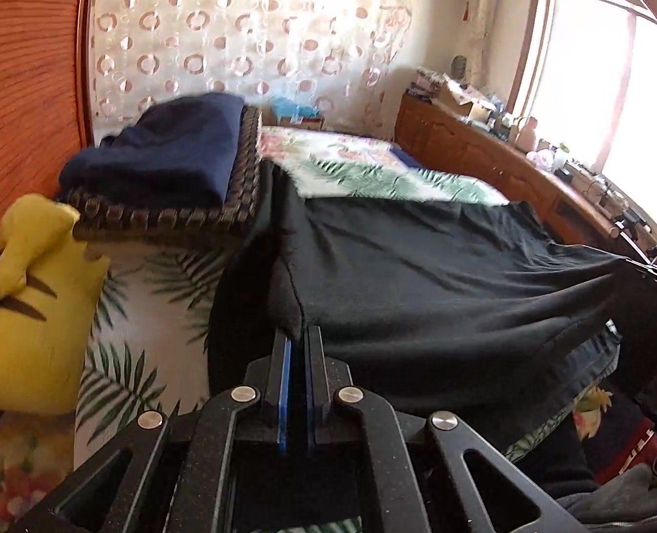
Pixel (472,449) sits 5.7 centimeters from the camera.
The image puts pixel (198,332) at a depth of 19.9 centimeters.
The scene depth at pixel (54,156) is 58.7 centimeters.
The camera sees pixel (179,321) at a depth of 20.0 centimeters.
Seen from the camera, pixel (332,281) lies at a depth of 23.5 centimeters.
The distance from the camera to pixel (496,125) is 154.5 centimeters.
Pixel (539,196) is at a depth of 117.0 centimeters.
